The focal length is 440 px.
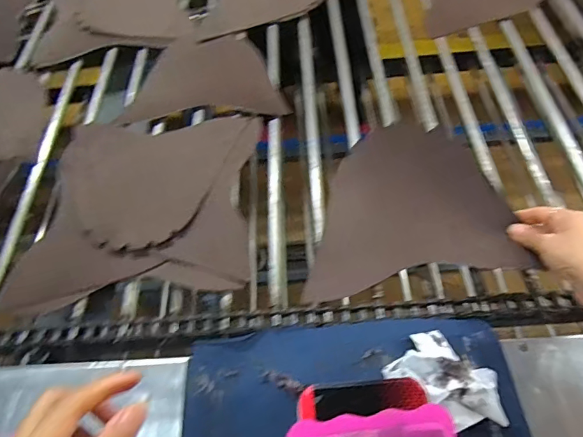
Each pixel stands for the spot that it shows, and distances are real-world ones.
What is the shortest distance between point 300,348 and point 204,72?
0.497 m

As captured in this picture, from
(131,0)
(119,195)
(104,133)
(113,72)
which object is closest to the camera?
(119,195)

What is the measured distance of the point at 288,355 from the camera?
0.437 m

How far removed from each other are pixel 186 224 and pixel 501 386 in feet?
1.281

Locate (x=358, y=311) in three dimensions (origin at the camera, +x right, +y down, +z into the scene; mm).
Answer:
(74, 103, 486)

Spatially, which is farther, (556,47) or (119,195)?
(556,47)

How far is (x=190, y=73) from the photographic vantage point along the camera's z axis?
73.4 centimetres

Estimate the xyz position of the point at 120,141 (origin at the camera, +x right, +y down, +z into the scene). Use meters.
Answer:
(-0.251, -0.114, 0.648)

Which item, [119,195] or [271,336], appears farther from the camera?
[119,195]

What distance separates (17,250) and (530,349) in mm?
618

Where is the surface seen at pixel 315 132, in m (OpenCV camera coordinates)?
(0.035, -0.126, 0.647)

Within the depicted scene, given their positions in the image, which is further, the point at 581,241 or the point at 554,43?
the point at 554,43

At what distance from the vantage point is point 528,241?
0.458m

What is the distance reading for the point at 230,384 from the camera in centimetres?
42.3

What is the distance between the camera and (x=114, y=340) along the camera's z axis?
0.484m

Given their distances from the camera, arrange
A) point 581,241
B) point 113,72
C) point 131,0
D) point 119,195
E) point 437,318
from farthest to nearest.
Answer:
point 131,0, point 113,72, point 119,195, point 437,318, point 581,241

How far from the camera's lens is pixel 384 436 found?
28.0 cm

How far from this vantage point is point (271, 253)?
53.2 cm

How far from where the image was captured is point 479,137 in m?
0.611

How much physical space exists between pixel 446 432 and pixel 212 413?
22.1 cm

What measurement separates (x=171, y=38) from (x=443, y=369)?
0.705m

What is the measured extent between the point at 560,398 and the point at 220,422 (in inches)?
12.56

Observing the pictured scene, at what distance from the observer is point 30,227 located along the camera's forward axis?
603mm
